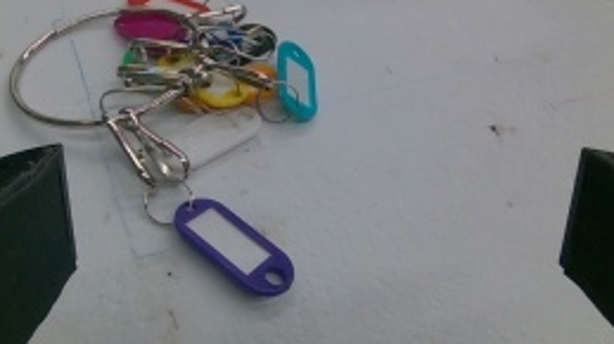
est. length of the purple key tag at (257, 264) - 0.05 m
